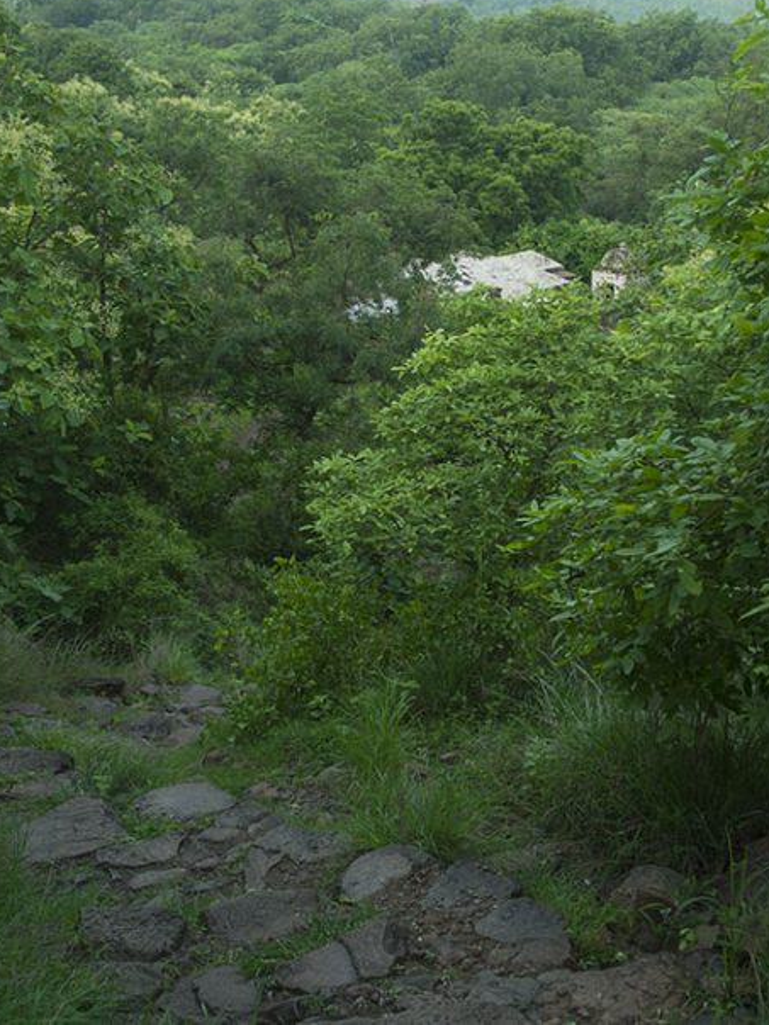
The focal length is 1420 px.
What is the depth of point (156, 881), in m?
4.641
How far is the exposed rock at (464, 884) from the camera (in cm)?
420.1
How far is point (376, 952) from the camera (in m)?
3.904
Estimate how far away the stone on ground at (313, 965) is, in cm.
379.7
